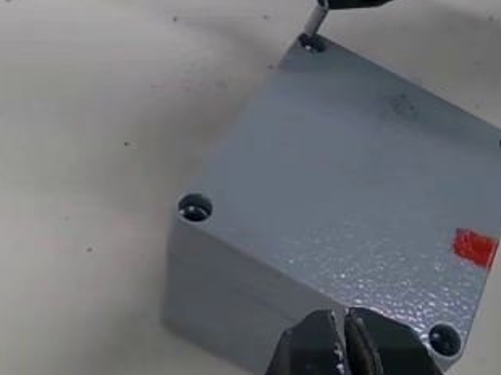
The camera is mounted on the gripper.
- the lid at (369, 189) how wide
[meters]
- About 0.070 meters
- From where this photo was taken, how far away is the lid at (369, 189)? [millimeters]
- About 155 millimeters
